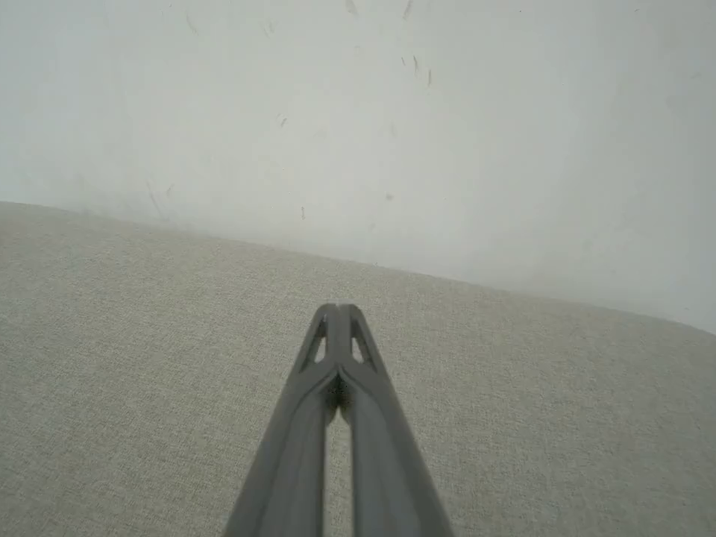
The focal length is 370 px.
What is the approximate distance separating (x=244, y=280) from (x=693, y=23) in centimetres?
51.2

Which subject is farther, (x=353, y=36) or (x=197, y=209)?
(x=197, y=209)

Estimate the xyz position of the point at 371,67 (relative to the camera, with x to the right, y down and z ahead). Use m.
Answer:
(0.015, -0.237, 0.432)

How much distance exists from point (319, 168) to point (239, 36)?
0.613ft

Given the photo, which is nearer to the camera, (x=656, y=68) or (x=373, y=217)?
(x=656, y=68)

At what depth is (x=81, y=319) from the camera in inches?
11.52

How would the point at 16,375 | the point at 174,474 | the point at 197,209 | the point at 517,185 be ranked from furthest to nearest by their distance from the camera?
the point at 197,209 → the point at 517,185 → the point at 16,375 → the point at 174,474

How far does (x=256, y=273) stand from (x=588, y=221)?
422 millimetres

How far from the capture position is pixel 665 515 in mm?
225

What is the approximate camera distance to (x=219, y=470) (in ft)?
0.686

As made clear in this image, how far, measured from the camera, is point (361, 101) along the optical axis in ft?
1.494

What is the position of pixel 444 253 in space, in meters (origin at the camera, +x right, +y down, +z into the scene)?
(0.126, -0.022, 0.553)

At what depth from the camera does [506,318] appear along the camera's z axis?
379 mm

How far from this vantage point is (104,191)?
61.5 cm

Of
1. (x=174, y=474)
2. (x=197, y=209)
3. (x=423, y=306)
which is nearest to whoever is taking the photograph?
(x=174, y=474)

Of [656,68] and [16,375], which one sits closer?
[16,375]

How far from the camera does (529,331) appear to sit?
36.3 cm

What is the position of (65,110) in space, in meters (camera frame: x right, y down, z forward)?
(-0.461, -0.250, 0.542)

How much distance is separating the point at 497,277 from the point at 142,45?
0.591 m

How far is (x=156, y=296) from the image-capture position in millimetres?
331

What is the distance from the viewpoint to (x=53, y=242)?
0.396m

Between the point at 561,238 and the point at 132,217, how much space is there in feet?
2.262

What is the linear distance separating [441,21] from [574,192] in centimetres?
25.8
